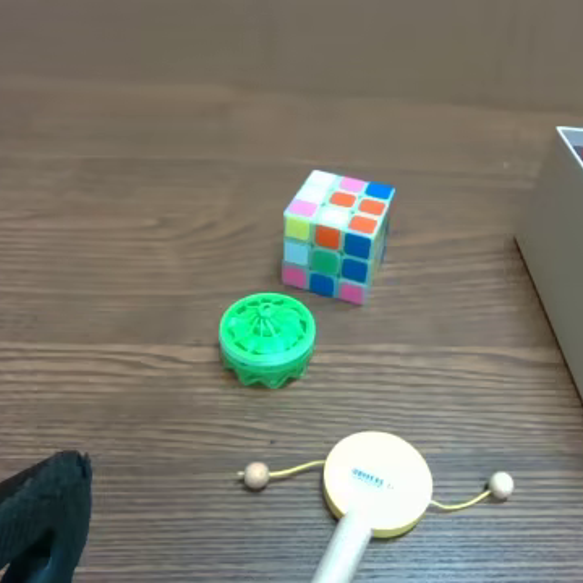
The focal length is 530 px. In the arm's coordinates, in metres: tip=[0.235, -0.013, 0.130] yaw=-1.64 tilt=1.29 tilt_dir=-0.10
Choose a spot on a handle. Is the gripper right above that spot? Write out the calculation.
Handle: at (344, 551)
Spot straight below the gripper: below the picture
Gap right in the picture ≈ 0.013 m
Gap up in the picture ≈ 0.039 m
Picture right, in the arm's axes = (cos(yaw), sin(yaw)) = (cos(-1.64), sin(-1.64)) = (-0.069, -0.998)
Picture up, in the arm's axes = (-sin(yaw), cos(yaw)) = (0.998, -0.069)
Move = gap right · picture right + gap up · picture up = 0.013 · (-0.069, -0.998) + 0.039 · (0.998, -0.069) = (0.038, -0.016) m
New position = tip + move = (0.235, -0.013) + (0.038, -0.016) = (0.273, -0.029) m
Distance to move = √(0.038² + (-0.016)²) = 0.041 m
Lined up (within 0.02 m)? 0.041 ≥ 0.02, so no
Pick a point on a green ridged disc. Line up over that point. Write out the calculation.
Green ridged disc: at (266, 337)
Spot straight below the gripper: below the picture
Gap right in the picture ≈ -0.031 m
Gap up in the picture ≈ 0.142 m
Picture right, in the arm's axes = (cos(yaw), sin(yaw)) = (cos(-1.64), sin(-1.64)) = (-0.069, -0.998)
Picture up, in the arm's axes = (-sin(yaw), cos(yaw)) = (0.998, -0.069)
Move = gap right · picture right + gap up · picture up = -0.031 · (-0.069, -0.998) + 0.142 · (0.998, -0.069) = (0.144, 0.021) m
New position = tip + move = (0.235, -0.013) + (0.144, 0.021) = (0.379, 0.008) m
Distance to move = √(0.144² + 0.021²) = 0.146 m
Lined up already (within 0.02 m)? 0.146 ≥ 0.02, so no
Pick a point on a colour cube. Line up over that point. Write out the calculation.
Colour cube: at (339, 238)
Spot straight below the gripper: below the picture
Gap right in the picture ≈ 0.004 m
Gap up in the picture ≈ 0.200 m
Picture right, in the arm's axes = (cos(yaw), sin(yaw)) = (cos(-1.64), sin(-1.64)) = (-0.069, -0.998)
Picture up, in the arm's axes = (-sin(yaw), cos(yaw)) = (0.998, -0.069)
Move = gap right · picture right + gap up · picture up = 0.004 · (-0.069, -0.998) + 0.200 · (0.998, -0.069) = (0.199, -0.018) m
New position = tip + move = (0.235, -0.013) + (0.199, -0.018) = (0.434, -0.031) m
Distance to move = √(0.199² + (-0.018)²) = 0.200 m
Lined up already (within 0.02 m)? 0.200 ≥ 0.02, so no
